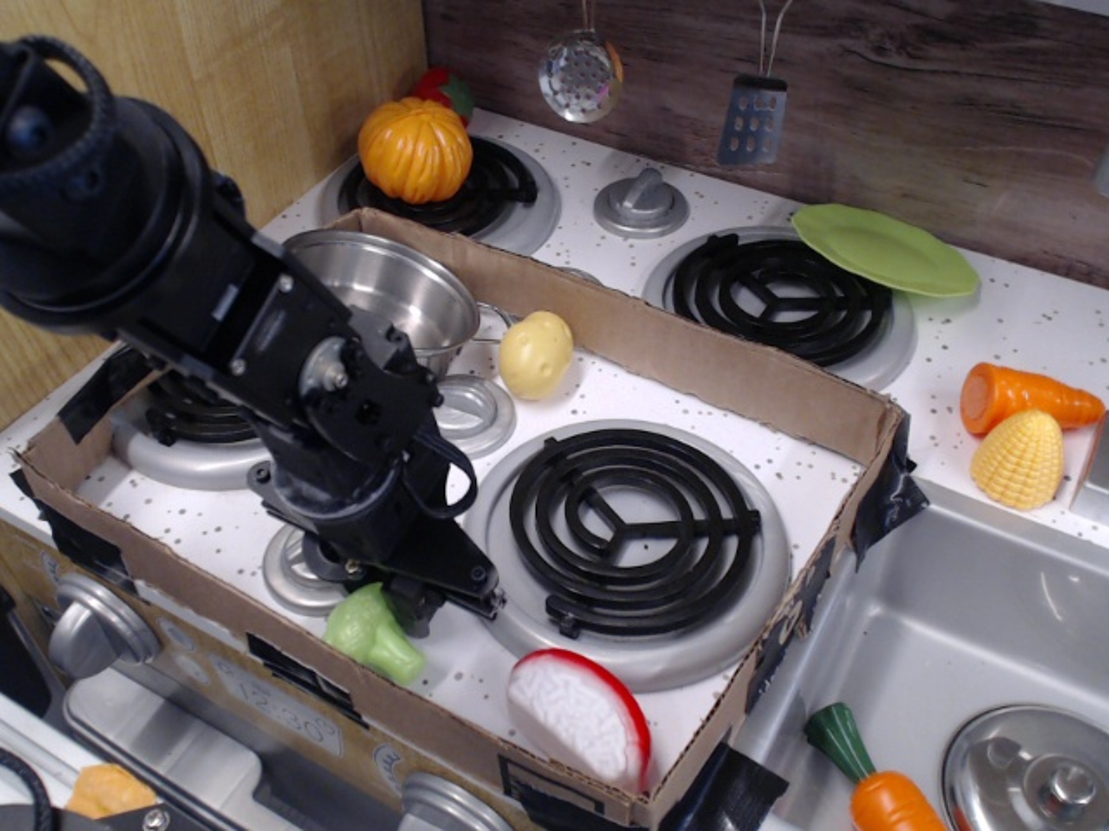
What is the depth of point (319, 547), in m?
0.38
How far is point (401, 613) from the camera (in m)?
0.38
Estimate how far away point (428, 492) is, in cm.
36.8
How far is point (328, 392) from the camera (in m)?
0.27
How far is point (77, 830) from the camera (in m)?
0.26
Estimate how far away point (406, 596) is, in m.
0.37
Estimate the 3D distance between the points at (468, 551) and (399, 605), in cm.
3.7
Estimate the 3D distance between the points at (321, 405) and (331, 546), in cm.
11.3
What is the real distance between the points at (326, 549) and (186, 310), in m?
0.18
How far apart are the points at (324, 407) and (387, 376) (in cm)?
2.8
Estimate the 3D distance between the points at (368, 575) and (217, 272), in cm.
21.1
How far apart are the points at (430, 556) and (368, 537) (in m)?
0.03
